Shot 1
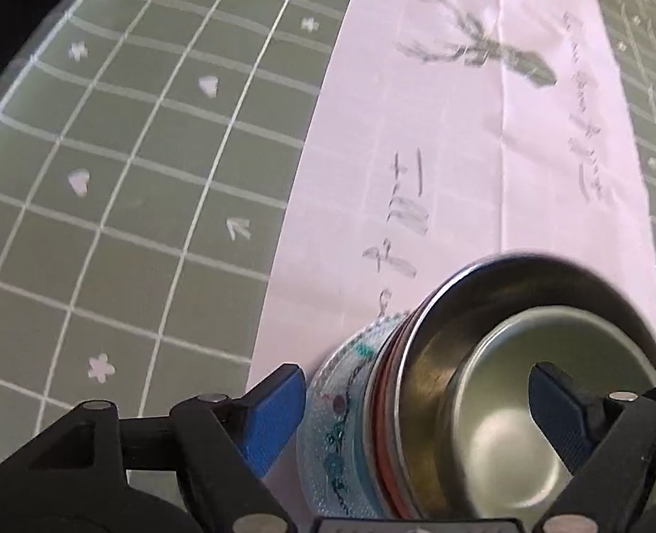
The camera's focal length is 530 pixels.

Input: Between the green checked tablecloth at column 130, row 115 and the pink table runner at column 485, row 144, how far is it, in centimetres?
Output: 25.4 cm.
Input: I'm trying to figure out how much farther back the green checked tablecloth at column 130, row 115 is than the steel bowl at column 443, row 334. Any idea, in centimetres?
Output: 13.1 cm.
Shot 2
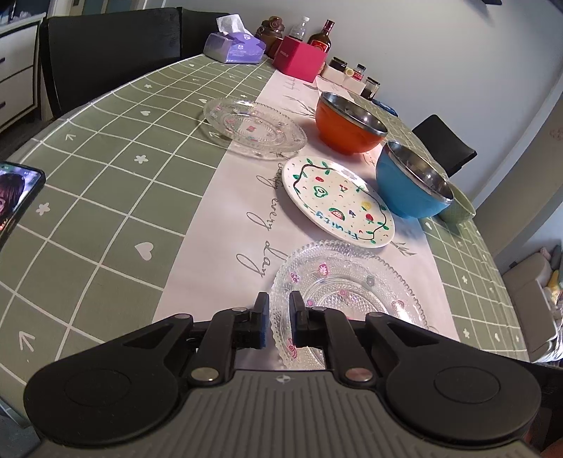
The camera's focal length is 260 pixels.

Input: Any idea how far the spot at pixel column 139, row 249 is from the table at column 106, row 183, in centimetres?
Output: 7.9 cm.
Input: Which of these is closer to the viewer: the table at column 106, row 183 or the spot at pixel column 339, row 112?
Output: The table at column 106, row 183.
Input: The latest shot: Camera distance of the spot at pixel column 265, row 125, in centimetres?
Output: 36.6 cm.
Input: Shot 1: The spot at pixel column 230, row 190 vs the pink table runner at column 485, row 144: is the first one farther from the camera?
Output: Nope.
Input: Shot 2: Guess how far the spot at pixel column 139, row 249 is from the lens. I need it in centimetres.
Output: 16.6 cm.
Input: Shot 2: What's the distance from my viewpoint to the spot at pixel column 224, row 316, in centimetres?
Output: 9.6 cm.
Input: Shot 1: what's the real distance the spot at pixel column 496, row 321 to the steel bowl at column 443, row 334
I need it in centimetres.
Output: 2.3 cm.
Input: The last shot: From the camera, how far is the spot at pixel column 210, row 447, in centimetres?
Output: 3.6 cm.
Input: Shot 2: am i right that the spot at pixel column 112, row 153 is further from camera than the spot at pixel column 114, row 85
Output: Nope.
